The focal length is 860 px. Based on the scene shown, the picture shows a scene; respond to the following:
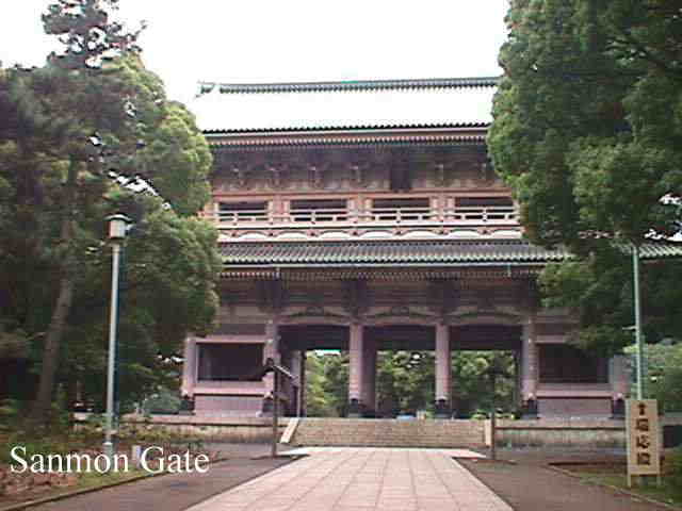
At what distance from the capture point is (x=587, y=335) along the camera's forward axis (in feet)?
69.3

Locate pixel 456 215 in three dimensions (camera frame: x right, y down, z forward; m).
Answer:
(4.45, -1.54, 33.03)

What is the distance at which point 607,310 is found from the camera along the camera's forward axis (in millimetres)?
20609

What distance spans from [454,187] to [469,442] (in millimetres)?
10025

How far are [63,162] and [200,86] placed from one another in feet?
72.6

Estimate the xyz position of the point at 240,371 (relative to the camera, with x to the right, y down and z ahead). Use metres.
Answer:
(-4.21, 4.84, 35.94)

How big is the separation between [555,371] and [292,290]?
422 inches

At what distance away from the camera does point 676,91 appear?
13.6 m

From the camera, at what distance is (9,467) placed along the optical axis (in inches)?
560

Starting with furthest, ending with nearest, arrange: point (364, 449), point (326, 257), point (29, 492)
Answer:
1. point (326, 257)
2. point (364, 449)
3. point (29, 492)

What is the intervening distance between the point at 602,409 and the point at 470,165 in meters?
10.3

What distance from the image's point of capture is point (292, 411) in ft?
119

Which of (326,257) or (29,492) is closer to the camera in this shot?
(29,492)

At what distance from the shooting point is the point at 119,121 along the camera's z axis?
19656mm

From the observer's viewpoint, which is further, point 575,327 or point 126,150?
point 575,327

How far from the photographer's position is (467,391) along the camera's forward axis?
161 feet

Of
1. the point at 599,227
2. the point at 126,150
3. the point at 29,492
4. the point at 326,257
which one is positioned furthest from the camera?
the point at 326,257

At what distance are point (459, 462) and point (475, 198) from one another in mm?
14440

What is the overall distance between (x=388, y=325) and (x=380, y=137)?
710 centimetres

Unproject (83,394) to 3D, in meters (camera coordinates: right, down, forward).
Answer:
(-7.06, 3.82, 23.56)

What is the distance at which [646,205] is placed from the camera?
14305mm

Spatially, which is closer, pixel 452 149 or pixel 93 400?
pixel 93 400

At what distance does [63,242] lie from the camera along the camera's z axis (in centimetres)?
1839
